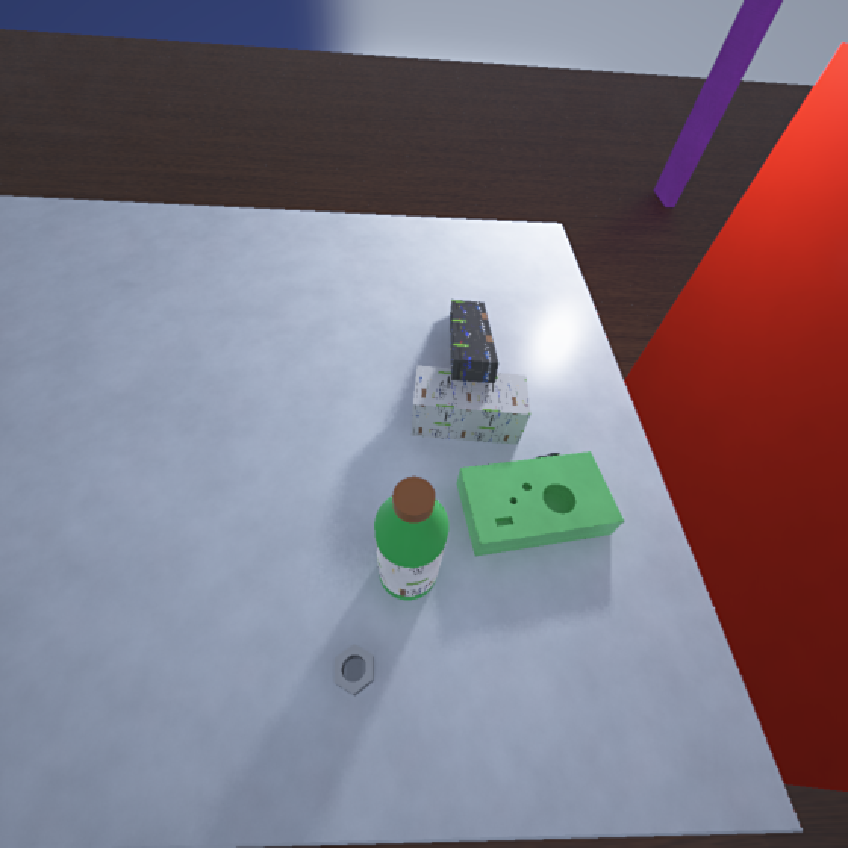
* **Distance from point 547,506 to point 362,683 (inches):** 10 inches
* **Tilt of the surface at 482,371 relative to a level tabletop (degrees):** 71°
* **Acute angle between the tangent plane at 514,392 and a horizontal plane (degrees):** 0°
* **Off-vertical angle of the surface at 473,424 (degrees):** 0°
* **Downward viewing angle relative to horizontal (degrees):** 53°
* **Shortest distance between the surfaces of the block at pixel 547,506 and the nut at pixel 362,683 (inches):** 5 inches
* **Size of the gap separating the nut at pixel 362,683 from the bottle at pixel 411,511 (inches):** 2 inches
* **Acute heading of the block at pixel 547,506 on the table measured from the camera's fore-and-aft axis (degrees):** 76°
